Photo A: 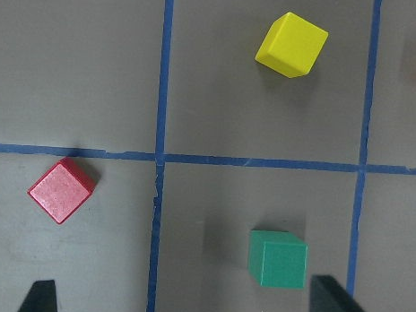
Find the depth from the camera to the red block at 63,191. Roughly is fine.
approx. 43 centimeters
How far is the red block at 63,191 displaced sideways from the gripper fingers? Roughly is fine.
left: 10 centimeters
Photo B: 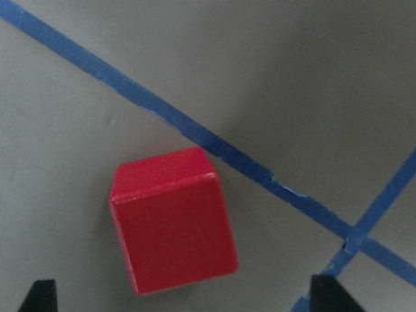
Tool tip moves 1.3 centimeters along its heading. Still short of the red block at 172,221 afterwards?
yep
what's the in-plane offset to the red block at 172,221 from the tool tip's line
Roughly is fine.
left: 0 centimeters, up: 2 centimeters
